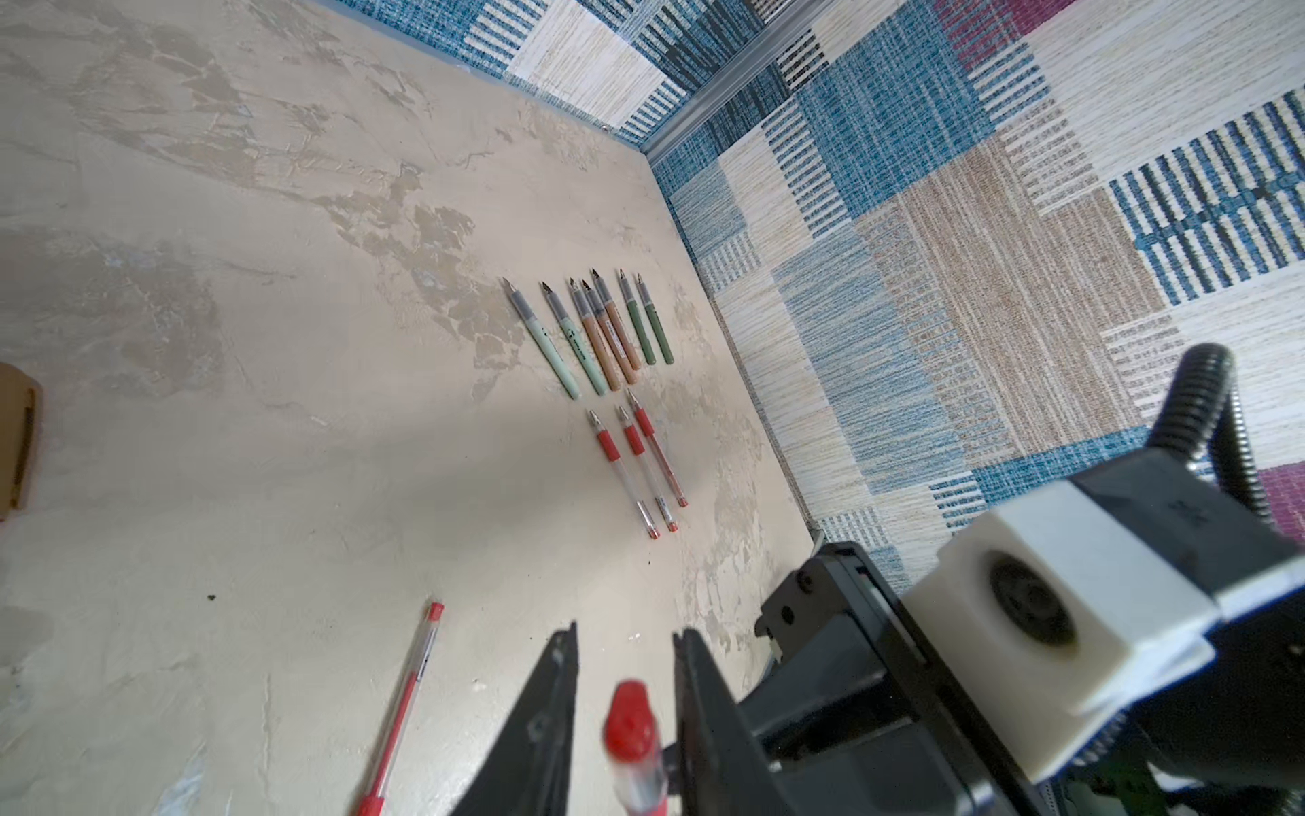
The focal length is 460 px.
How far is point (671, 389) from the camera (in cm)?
59.8
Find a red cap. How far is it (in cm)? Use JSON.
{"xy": [632, 732], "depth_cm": 8.5}
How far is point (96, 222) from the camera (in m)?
0.224
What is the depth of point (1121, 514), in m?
0.092
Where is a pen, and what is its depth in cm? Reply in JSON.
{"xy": [514, 296], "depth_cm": 42.3}
